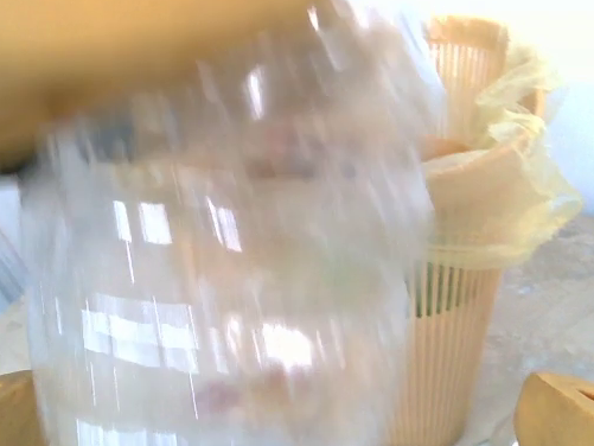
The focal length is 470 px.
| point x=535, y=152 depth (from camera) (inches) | 8.2 |
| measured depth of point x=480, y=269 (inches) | 9.9 |
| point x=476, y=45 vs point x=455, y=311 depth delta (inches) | 3.4 |
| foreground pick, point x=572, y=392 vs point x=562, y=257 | point x=572, y=392 |
